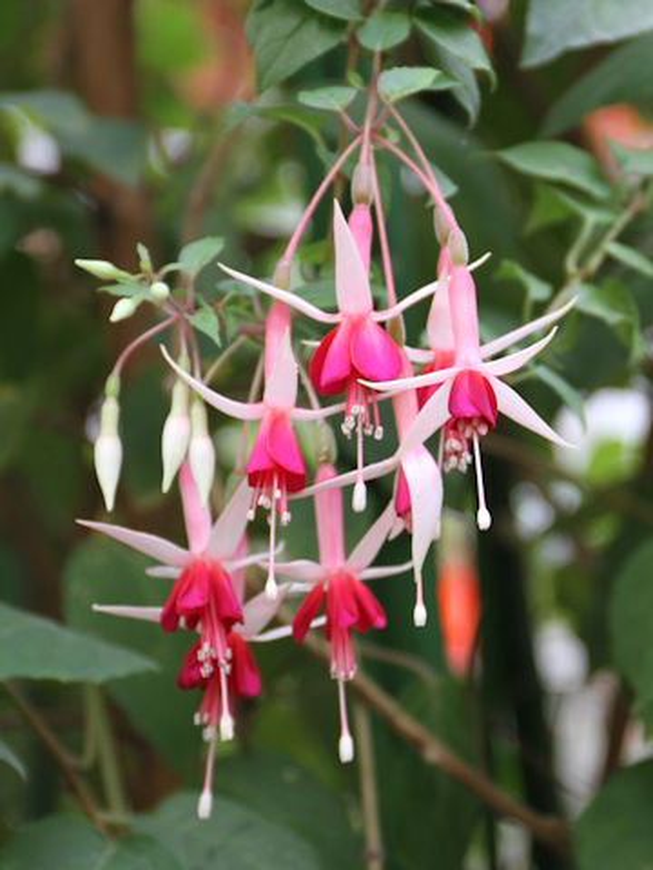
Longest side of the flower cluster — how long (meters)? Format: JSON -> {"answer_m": 0.140}
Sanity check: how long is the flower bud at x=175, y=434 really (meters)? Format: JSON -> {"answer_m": 0.029}
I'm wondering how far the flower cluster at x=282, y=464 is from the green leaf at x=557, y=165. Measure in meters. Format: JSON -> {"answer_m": 0.146}
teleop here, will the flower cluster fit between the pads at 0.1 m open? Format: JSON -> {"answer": true}
